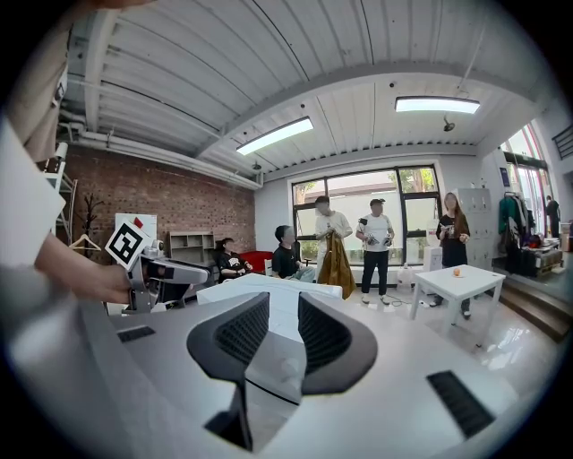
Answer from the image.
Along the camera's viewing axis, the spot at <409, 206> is 8 feet out.
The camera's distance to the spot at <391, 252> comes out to 9 feet.
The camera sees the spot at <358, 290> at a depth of 8 feet.
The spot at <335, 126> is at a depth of 6 feet.
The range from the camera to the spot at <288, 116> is 6 feet.
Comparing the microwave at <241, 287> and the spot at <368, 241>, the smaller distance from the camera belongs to the microwave at <241, 287>.
